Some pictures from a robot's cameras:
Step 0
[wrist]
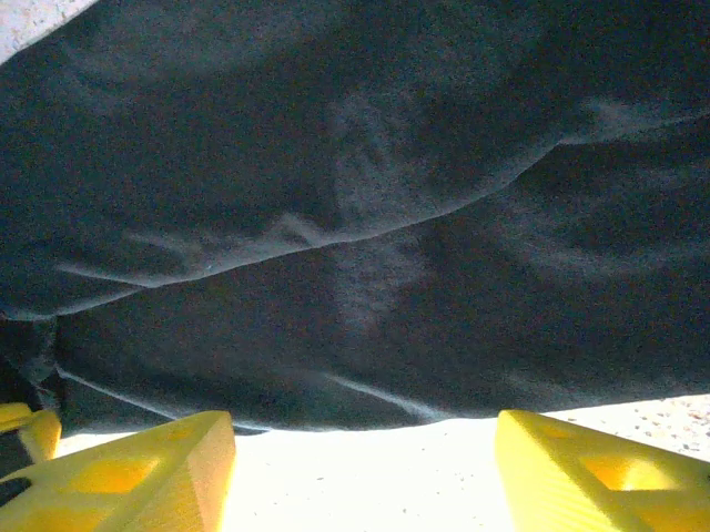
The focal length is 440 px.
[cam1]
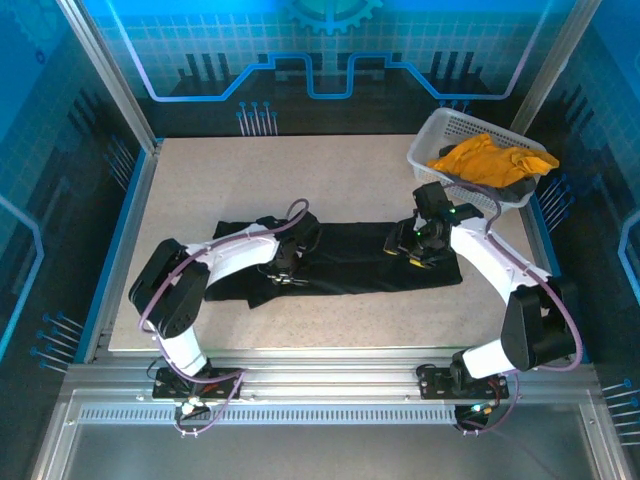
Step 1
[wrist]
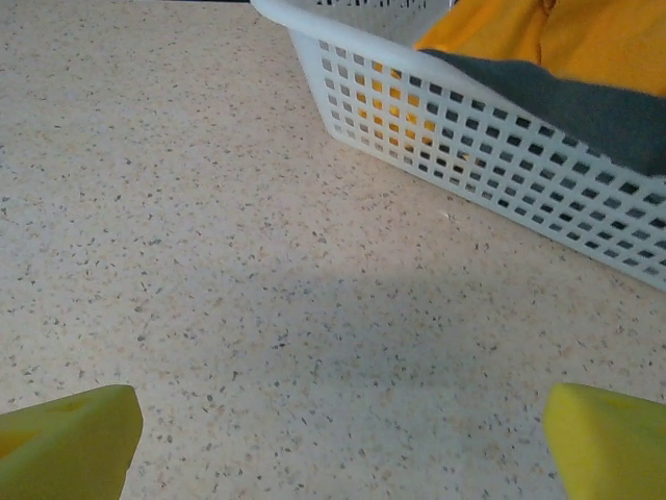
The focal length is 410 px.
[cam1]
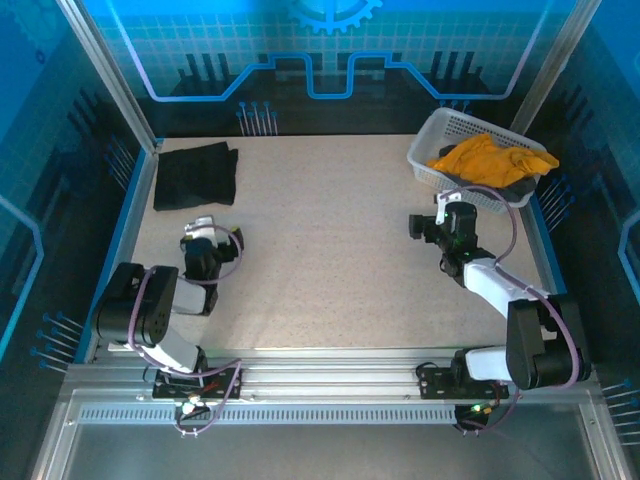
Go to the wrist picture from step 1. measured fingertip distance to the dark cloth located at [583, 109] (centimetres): 13.0
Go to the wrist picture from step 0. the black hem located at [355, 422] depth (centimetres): 20.5
